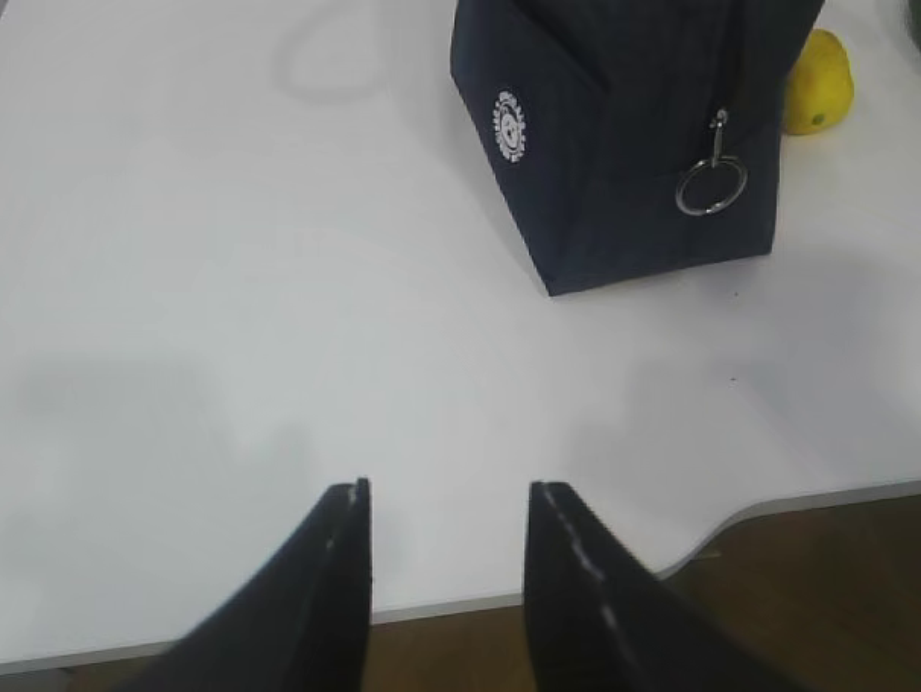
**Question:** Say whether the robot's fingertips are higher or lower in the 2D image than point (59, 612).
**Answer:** The robot's fingertips are higher in the 2D image.

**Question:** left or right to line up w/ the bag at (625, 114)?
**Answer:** That's right.

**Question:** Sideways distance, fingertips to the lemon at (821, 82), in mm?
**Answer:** Something like 208mm to the right.

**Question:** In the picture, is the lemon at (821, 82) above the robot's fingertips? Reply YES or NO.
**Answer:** YES.

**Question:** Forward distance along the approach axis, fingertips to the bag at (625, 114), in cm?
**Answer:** Around 20.5cm forward.

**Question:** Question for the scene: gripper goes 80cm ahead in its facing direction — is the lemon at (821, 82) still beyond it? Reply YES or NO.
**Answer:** NO

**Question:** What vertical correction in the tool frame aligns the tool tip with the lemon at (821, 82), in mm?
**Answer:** Move 56mm up.

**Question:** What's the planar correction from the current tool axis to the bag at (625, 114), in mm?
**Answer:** It's 71mm to the right and 50mm up in the gripper's frame.

